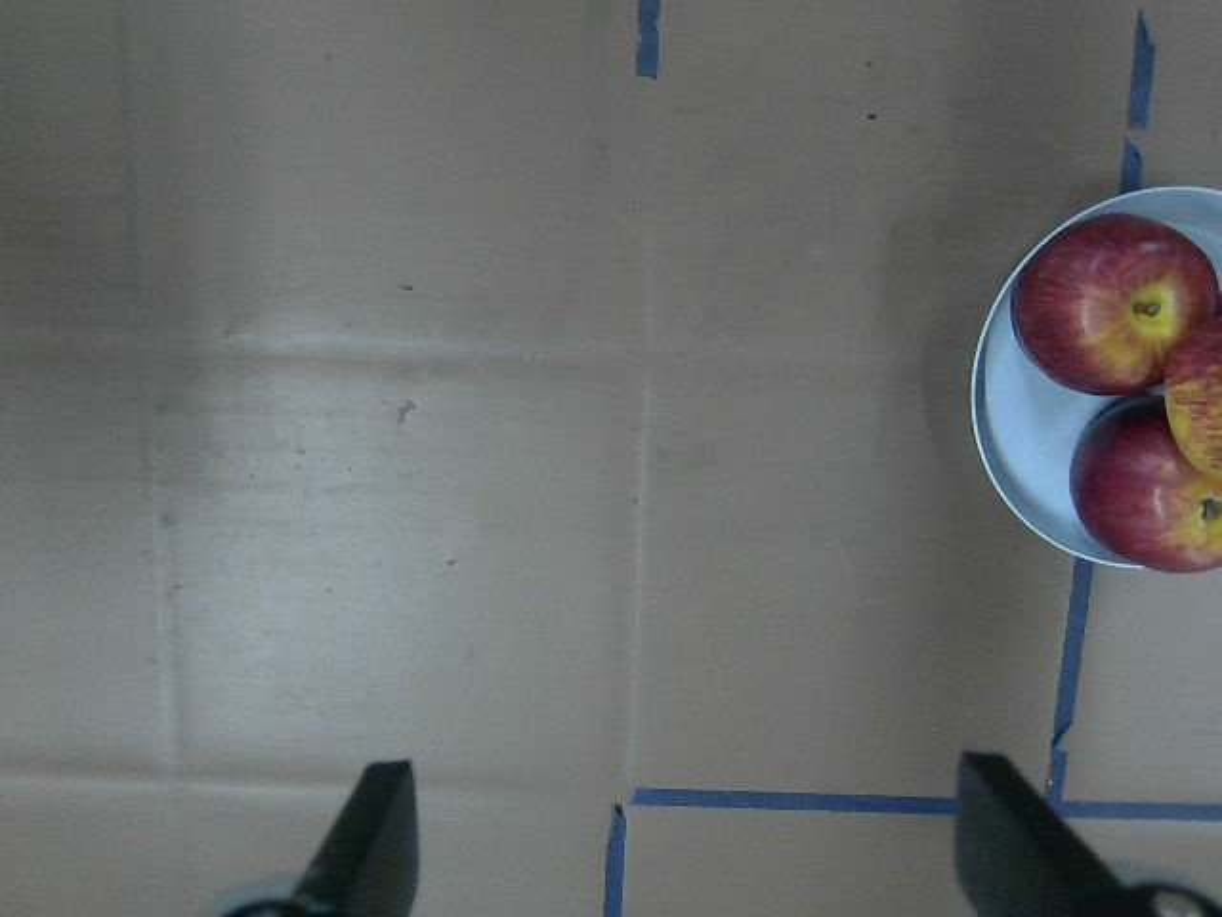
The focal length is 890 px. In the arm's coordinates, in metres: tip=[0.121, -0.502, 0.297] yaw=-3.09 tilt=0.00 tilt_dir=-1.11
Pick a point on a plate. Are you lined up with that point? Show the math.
Plate: at (995, 381)
Where the gripper would land: (644, 515)
Offset right in the image ≈ 0.173 m
Offset up in the image ≈ 0.065 m
Image right, in the arm's axes = (cos(yaw), sin(yaw)) = (cos(-3.09), sin(-3.09)) = (-0.999, -0.052)
Image up, in the arm's axes = (-sin(yaw), cos(yaw)) = (0.052, -0.999)
Move = offset right · image right + offset up · image up = 0.173 · (-0.999, -0.052) + 0.065 · (0.052, -0.999) = (-0.169, -0.074) m
Goal = tip + move = (0.121, -0.502) + (-0.169, -0.074) = (-0.048, -0.576) m
Distance to move = √((-0.169)² + (-0.074)²) = 0.184 m
Lined up (within 0.02 m)? 0.184 ≥ 0.02, so no
